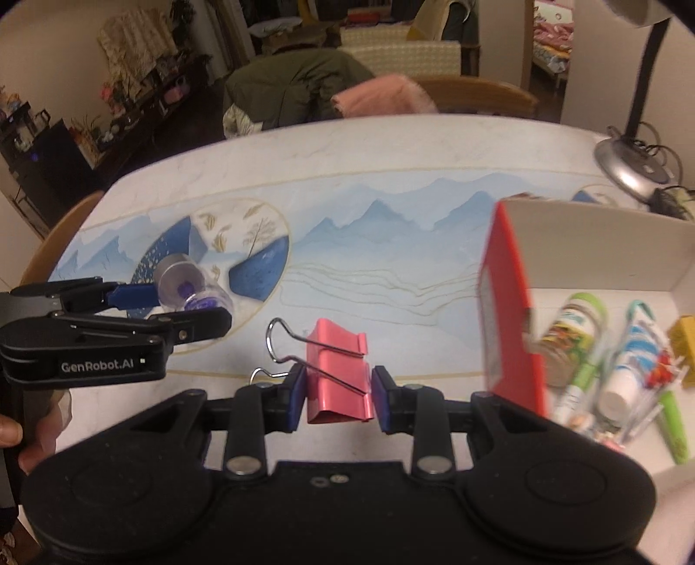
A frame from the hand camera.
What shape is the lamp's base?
round
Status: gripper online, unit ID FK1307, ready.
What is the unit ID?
FK1307
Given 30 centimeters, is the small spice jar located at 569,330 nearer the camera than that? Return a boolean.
true
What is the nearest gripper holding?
a pink binder clip
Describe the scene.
A table with a blue mountain design stands in a home, with clothes draped over chairs behind it. Two black grippers are over the table, each with an item at its jaws. An open box on the right contains a jar and other small items, near a desk lamp.
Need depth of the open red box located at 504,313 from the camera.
20.6 centimeters
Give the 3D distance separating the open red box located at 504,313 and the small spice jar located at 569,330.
6.9 centimeters
